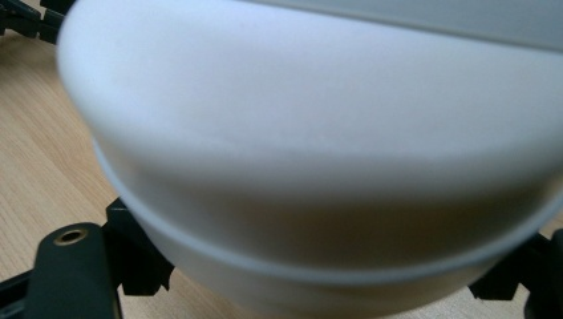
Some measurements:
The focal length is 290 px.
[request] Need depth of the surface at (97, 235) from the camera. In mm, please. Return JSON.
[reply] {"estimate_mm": 64}
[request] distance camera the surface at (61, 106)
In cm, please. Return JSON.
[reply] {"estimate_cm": 21.5}
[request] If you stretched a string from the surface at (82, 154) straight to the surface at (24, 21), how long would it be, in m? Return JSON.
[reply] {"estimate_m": 0.127}
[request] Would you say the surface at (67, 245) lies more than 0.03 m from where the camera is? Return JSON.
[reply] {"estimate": true}
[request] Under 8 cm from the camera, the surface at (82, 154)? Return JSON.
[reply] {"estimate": false}
